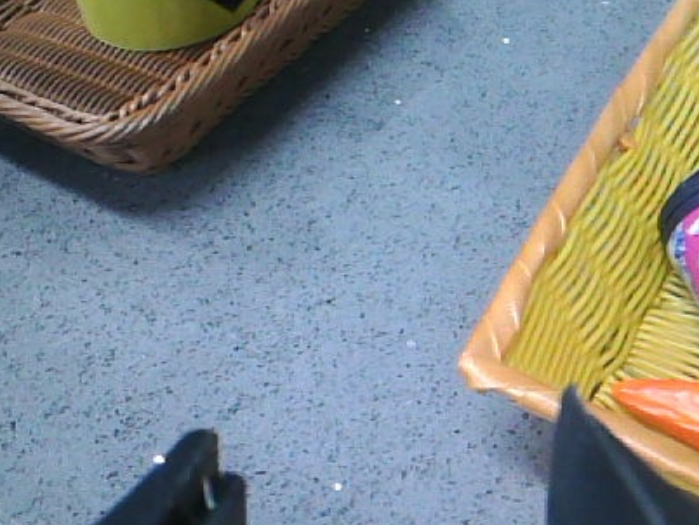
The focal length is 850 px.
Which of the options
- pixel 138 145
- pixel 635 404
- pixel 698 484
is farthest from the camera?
pixel 138 145

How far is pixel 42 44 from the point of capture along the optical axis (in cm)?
53.4

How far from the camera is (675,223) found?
1.139 feet

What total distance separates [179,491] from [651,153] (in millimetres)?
330

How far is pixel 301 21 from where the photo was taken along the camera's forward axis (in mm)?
472

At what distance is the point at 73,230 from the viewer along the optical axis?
1.435 feet

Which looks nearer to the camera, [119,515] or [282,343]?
[119,515]

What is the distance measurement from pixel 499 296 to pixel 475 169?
0.157 meters

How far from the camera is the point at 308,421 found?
0.350 meters

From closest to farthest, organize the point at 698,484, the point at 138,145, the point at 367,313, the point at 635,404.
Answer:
1. the point at 698,484
2. the point at 635,404
3. the point at 367,313
4. the point at 138,145

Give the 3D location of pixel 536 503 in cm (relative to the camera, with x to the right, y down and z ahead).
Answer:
(6.9, 8.9, 31.7)

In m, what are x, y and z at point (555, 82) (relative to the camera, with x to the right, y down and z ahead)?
(0.117, -0.102, 0.482)

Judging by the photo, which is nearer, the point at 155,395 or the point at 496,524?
the point at 496,524

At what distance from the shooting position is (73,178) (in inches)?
18.28

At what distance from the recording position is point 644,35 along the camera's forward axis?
504 millimetres

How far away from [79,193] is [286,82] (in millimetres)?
134

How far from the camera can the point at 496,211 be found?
42.0 centimetres

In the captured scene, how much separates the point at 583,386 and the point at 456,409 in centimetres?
5.2

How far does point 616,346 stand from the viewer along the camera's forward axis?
337 millimetres

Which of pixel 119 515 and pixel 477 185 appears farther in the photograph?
pixel 477 185

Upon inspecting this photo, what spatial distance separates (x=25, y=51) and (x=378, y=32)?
0.216 metres

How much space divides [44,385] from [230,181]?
0.458ft

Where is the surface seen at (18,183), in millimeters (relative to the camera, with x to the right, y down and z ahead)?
(-177, -42, 465)
